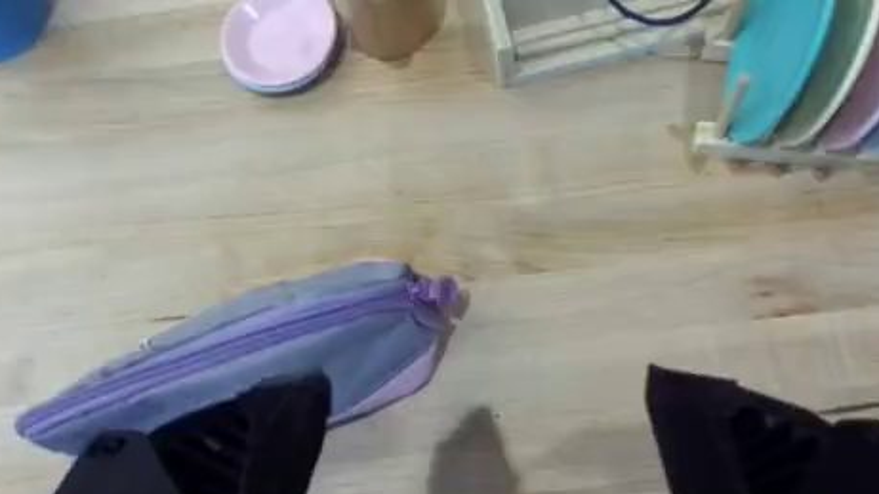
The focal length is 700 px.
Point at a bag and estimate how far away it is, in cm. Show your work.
Pixel: (246, 353)
Edges: (16, 430), (462, 313)
Apparent span = sqrt((462 - 16)**2 + (430 - 313)**2) = 461 px
Real span ~ 24.0 cm
Distance from the camera = focal length * real span / apparent span = 700 * 24.0 / 461 = 36.4 cm
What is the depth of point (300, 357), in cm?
34.8
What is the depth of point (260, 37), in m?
0.475
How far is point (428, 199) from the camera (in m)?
0.447
